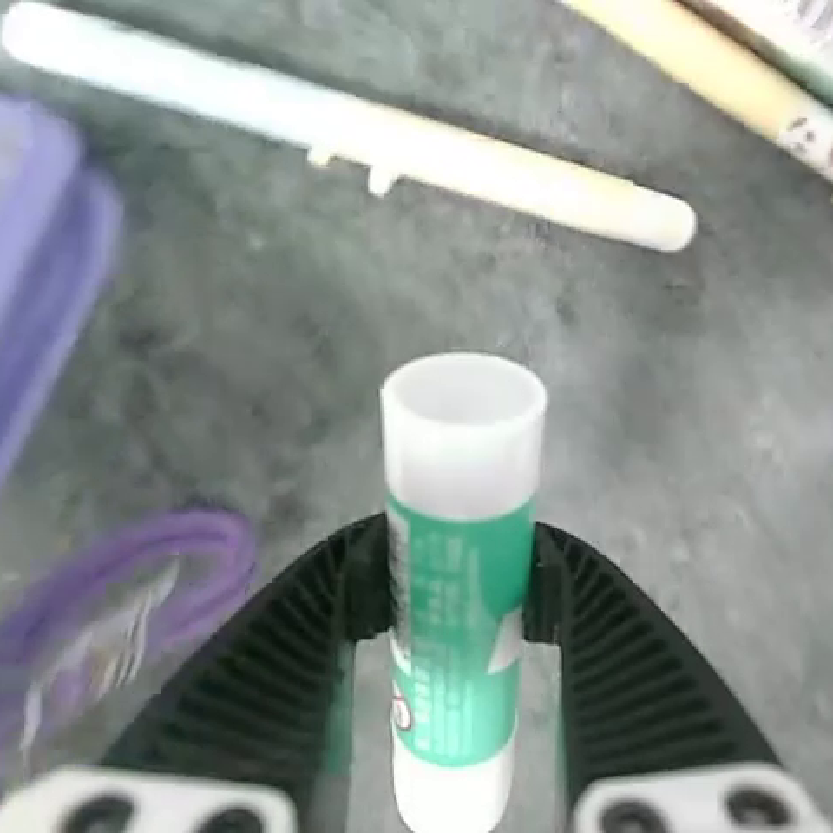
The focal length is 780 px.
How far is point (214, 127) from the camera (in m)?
0.17
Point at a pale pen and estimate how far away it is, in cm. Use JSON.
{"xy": [337, 131], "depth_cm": 15.9}
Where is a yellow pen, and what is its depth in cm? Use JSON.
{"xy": [807, 148], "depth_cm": 16.2}
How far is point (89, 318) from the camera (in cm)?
18.5
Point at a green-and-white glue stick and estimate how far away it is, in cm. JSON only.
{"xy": [455, 538], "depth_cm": 11.2}
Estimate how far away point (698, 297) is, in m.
0.18
